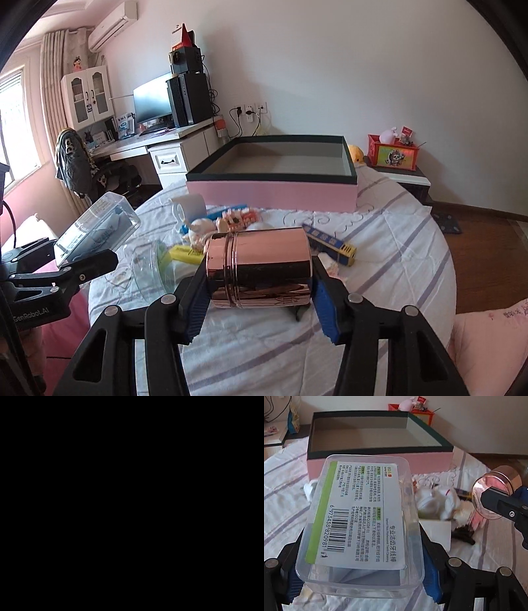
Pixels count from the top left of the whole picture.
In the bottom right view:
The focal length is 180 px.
Which lies at a shorter distance from the camera: point (292, 410) or point (460, 400)? Reply in plain English. Looking at point (292, 410) and point (460, 400), what sits nearer the lens is point (292, 410).
Which lies at a shorter distance from the camera: point (386, 557) or point (278, 448)? Reply in plain English. Looking at point (386, 557) and point (278, 448), what sits nearer the lens is point (386, 557).
Which lies at a shorter distance from the camera: point (332, 439) or point (317, 551)? Reply in plain English. Looking at point (332, 439) and point (317, 551), what sits nearer the lens is point (317, 551).
how far away is point (462, 569) from the camera in this shot
A rough figure will do. Reply in plain English. The camera depth at point (462, 569) is 3 inches.
How long would a straight line from point (462, 569) to point (292, 410) be? A rough figure will do. Reply in plain English. A string stretched from point (462, 569) to point (292, 410) would measure 51 inches.
Estimate the true distance between point (386, 557) and point (332, 439). A rough figure will do. Reply in plain English. Going straight from point (386, 557) to point (332, 439) covers 15 inches.
